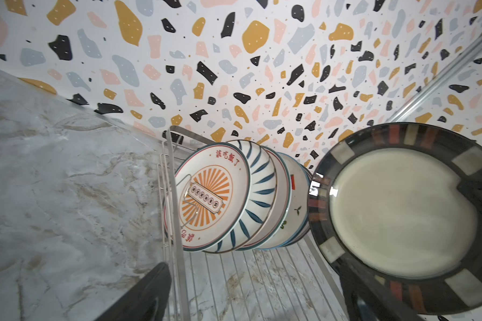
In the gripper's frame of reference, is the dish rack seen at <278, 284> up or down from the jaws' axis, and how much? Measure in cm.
Move the gripper 32.4 cm down.

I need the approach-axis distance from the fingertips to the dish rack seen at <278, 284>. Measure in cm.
Roughly 20.2 cm.

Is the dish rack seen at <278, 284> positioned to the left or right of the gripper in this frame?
Right, I think.

